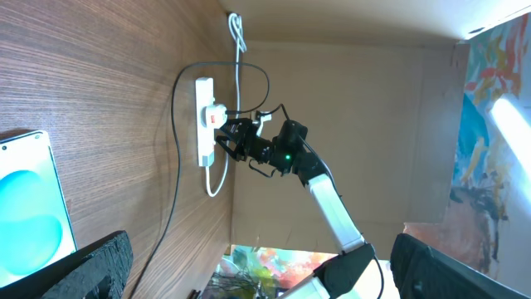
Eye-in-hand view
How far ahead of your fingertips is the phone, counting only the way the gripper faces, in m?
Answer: 0.101
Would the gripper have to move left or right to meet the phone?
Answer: left
